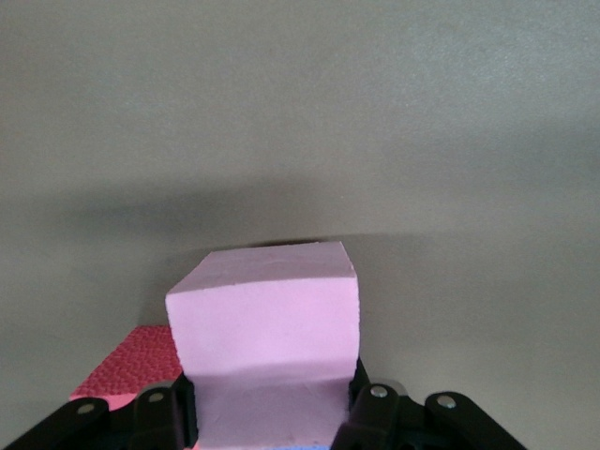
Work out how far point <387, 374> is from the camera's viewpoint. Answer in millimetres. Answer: 210 mm.
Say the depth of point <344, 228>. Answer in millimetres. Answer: 190 mm.
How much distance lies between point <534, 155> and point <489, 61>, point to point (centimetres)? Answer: 5.0 cm.
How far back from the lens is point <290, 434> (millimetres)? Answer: 124 mm.
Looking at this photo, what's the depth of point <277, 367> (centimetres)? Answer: 12.0 cm.
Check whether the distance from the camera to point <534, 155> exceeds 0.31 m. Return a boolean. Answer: False
